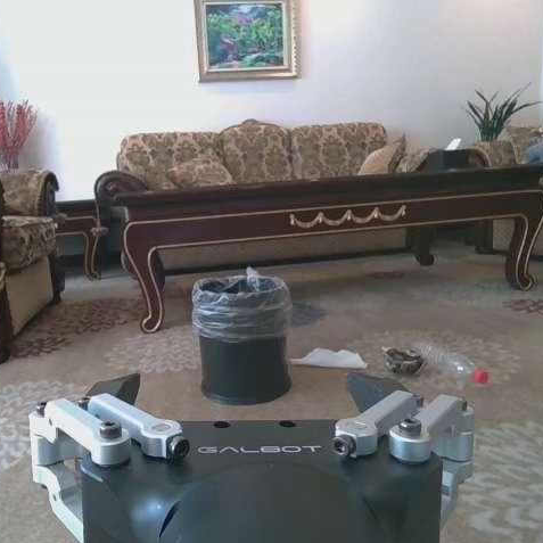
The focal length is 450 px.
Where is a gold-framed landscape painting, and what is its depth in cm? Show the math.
Position in the image: (246, 38)
Opposite edges: (197, 41), (296, 37)
Size in pixels = sqrt((296 - 197)^2 + (41 - 37)^2) = 99 px
Actual size ≈ 77.7 cm
Depth = focal length * actual size / size in pixels = 450 * 77.7 / 99 = 353.2 cm
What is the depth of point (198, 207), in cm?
158.8
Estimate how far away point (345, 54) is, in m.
3.584
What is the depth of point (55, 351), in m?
1.516
